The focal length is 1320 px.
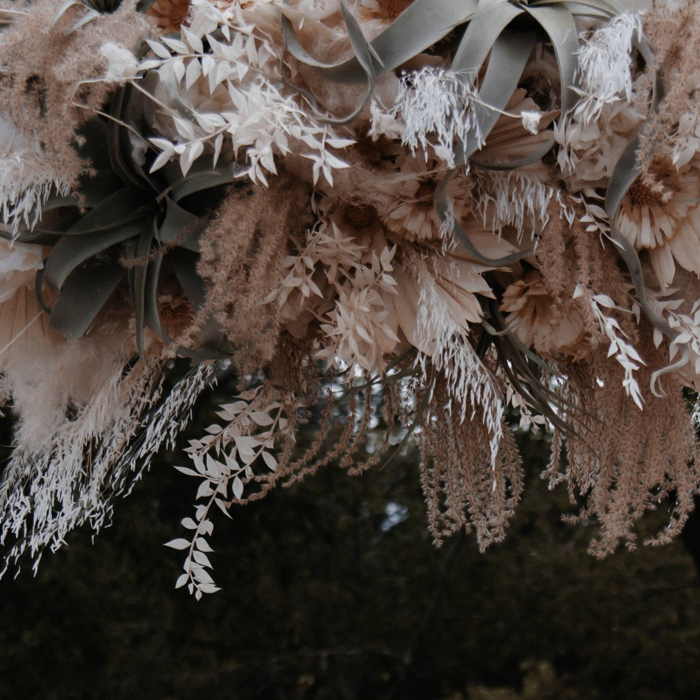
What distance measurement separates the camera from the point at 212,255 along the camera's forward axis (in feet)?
2.50

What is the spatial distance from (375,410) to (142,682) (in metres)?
6.64

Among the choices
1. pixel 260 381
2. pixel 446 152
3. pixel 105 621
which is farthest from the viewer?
pixel 105 621

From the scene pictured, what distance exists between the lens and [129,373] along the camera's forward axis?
0.90 meters

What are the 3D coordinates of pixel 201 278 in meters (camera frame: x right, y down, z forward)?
(-0.09, -0.04, 0.82)

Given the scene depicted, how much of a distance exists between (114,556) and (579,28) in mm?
6073

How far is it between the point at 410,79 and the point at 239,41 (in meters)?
0.10

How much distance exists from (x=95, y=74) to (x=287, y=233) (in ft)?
0.46

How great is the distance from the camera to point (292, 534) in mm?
7476

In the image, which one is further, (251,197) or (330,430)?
(330,430)

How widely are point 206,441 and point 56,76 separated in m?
0.28

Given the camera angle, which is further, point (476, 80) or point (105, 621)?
point (105, 621)

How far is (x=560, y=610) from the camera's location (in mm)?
7329

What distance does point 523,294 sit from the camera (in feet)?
2.81

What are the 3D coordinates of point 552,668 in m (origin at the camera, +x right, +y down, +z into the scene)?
(1.16, 1.84, 7.46)

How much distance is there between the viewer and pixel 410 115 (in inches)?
28.5

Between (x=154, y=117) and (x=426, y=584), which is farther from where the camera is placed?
(x=426, y=584)

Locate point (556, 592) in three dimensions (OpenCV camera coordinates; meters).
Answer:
(1.15, 1.36, 7.28)

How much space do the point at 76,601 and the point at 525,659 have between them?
273cm

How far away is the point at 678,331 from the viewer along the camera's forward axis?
804mm

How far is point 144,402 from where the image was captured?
924mm

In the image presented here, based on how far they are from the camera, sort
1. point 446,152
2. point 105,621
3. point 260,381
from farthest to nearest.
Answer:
point 105,621 > point 260,381 > point 446,152

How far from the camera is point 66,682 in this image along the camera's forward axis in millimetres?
7197
